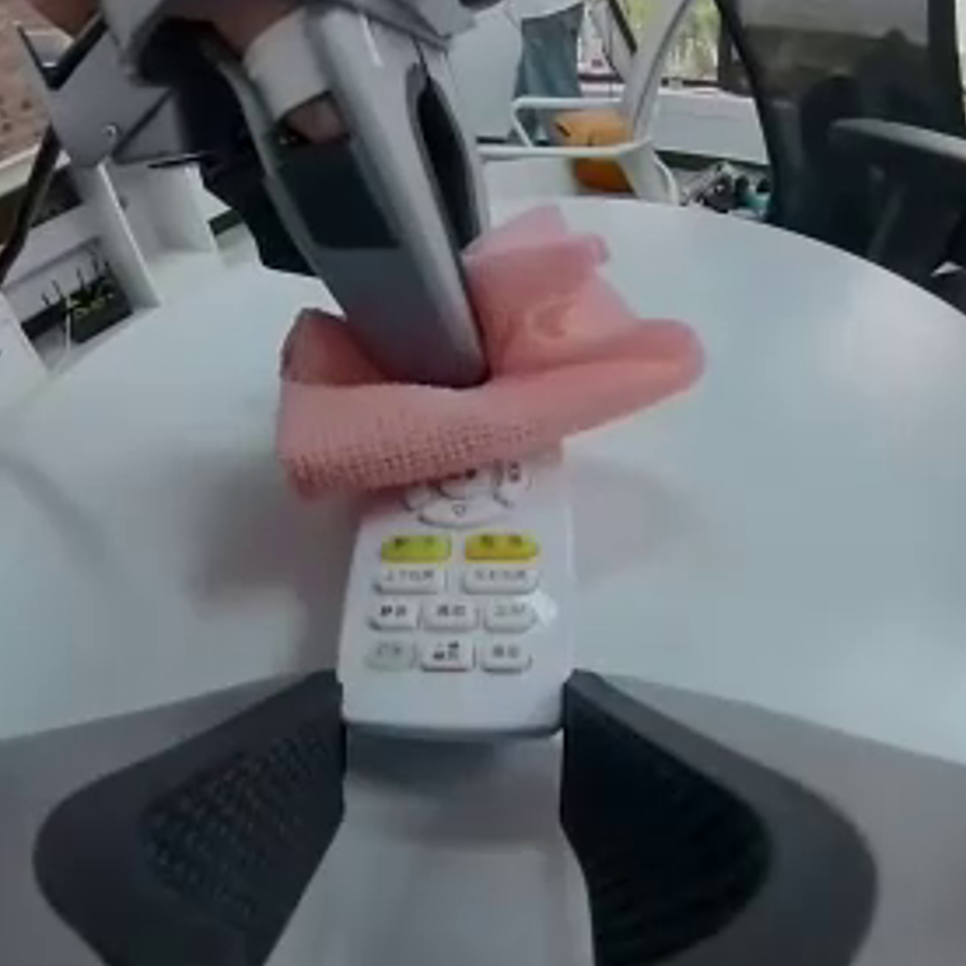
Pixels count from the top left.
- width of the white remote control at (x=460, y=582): 0.051 m.
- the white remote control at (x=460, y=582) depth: 0.116 m.
